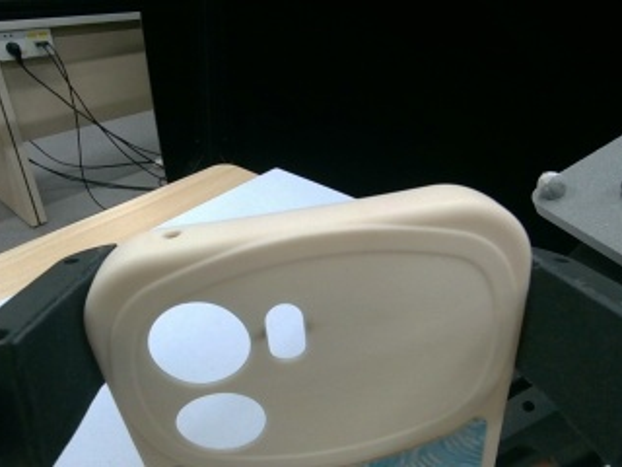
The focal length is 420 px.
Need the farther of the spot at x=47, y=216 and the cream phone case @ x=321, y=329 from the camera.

That's the spot at x=47, y=216.

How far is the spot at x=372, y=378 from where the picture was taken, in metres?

Approximately 0.088 metres.

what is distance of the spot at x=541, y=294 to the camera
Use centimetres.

That's 8.5 centimetres.

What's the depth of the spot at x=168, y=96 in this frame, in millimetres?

1255 millimetres.

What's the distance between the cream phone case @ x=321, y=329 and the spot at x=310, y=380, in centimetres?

My estimate is 1.2 centimetres.

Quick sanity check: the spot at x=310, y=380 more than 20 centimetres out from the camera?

no

